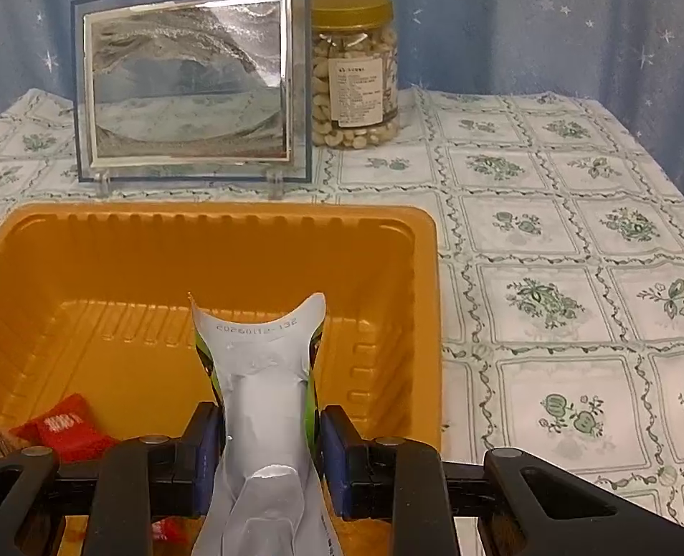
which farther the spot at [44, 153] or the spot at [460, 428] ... The spot at [44, 153]
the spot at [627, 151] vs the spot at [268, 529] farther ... The spot at [627, 151]
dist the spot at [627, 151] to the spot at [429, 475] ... 52.4 centimetres
